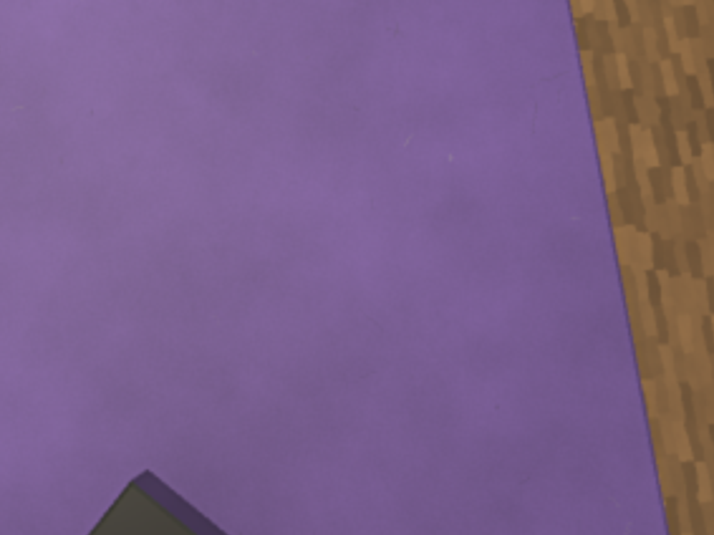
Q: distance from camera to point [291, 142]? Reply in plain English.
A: About 27.4 centimetres.
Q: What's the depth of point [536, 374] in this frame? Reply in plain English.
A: That's 27.3 centimetres.
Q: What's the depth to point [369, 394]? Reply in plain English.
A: Its depth is about 26.4 centimetres.
